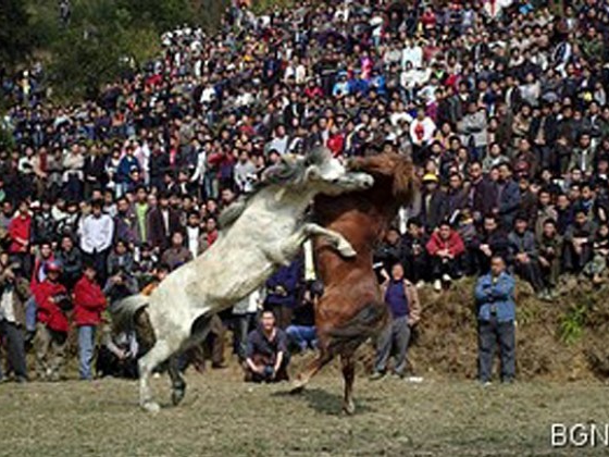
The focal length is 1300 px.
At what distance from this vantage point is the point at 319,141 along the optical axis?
911 inches

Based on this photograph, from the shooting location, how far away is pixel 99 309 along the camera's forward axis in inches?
760

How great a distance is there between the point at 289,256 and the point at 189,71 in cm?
2380

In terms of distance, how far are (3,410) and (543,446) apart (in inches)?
245

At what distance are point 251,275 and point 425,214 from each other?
23.4 feet

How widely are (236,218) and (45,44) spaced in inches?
1313

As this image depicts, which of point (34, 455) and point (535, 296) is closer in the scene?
point (34, 455)

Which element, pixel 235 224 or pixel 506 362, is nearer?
pixel 235 224

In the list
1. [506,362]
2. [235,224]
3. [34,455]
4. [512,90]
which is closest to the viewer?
[34,455]

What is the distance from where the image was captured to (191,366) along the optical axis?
19.6m

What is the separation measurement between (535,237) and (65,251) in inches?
293

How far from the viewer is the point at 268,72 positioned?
30.7m

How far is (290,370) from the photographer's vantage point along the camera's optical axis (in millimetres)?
18720

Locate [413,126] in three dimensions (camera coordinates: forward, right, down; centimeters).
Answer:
(2254, 190, -177)

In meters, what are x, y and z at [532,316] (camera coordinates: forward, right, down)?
(18.16, 3.19, 1.23)

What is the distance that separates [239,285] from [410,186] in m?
1.96

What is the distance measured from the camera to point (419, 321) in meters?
18.7

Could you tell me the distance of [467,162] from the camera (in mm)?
20679

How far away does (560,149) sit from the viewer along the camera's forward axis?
19815 millimetres

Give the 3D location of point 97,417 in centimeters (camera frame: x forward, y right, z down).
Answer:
(1284, -205, 187)

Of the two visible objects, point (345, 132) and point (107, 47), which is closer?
point (345, 132)

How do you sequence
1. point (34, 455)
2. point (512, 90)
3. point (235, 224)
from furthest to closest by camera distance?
1. point (512, 90)
2. point (235, 224)
3. point (34, 455)

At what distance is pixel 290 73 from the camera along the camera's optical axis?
30.1m
